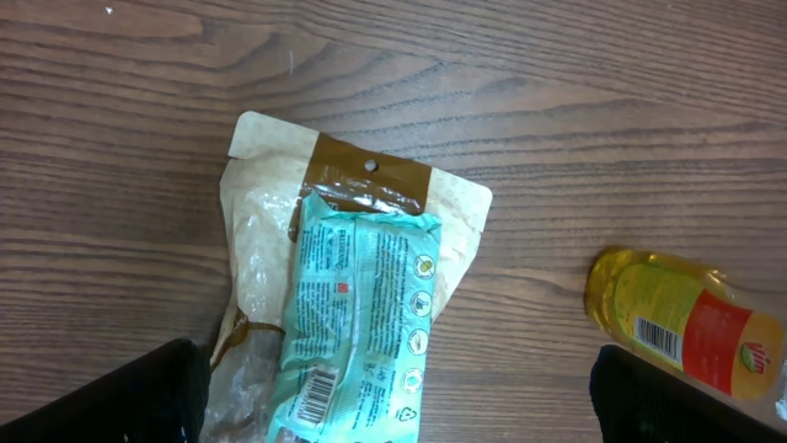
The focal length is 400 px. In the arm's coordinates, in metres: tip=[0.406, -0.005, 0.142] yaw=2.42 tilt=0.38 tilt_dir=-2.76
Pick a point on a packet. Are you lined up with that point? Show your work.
Packet: pixel (358, 309)
Where the gripper would land: (354, 264)
Gap right in the picture ≈ 0.002 m
Gap up in the picture ≈ -0.024 m
Picture right, in the arm's axes = (cos(yaw), sin(yaw)) = (cos(2.42), sin(2.42)) = (-0.751, 0.661)
Picture up, in the arm's axes = (-sin(yaw), cos(yaw)) = (-0.661, -0.751)
Move = gap right · picture right + gap up · picture up = 0.002 · (-0.751, 0.661) + (-0.024) · (-0.661, -0.751) = (0.014, 0.019) m
Goal = tip + move = (0.406, -0.005) + (0.014, 0.019) = (0.420, 0.014) m
Length of the move = √(0.014² + 0.019²) = 0.024 m
Lined up (within 0.02 m)? 0.024 ≥ 0.02, so no
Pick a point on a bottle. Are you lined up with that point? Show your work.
Bottle: pixel (683, 325)
Where the gripper would land: (354, 264)
Gap right in the picture ≈ 0.175 m
Gap up in the picture ≈ -0.034 m
Picture right, in the arm's axes = (cos(yaw), sin(yaw)) = (cos(2.42), sin(2.42)) = (-0.751, 0.661)
Picture up, in the arm's axes = (-sin(yaw), cos(yaw)) = (-0.661, -0.751)
Move = gap right · picture right + gap up · picture up = 0.175 · (-0.751, 0.661) + (-0.034) · (-0.661, -0.751) = (-0.109, 0.141) m
Goal = tip + move = (0.406, -0.005) + (-0.109, 0.141) = (0.297, 0.136) m
Length of the move = √((-0.109)² + 0.141²) = 0.178 m
Lined up (within 0.02 m)? 0.178 ≥ 0.02, so no
